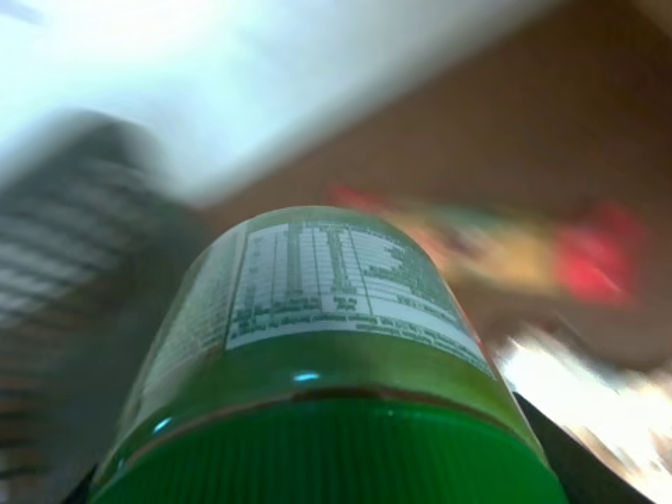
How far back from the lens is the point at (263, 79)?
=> 50.9 centimetres.
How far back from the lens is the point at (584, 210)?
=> 51.4 centimetres.
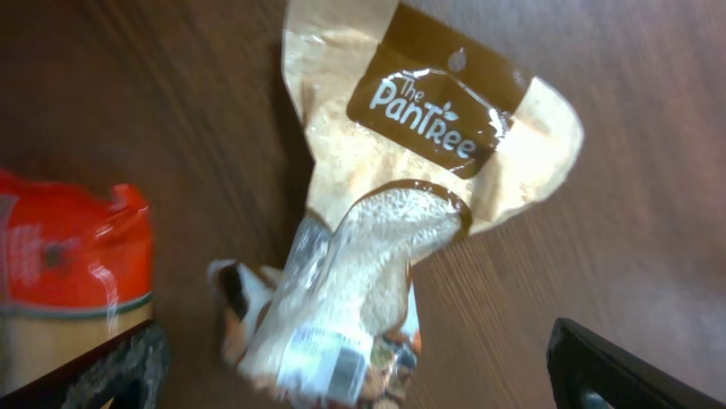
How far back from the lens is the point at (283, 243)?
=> 20.7 centimetres.
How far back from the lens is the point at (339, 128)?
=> 16.0 centimetres.
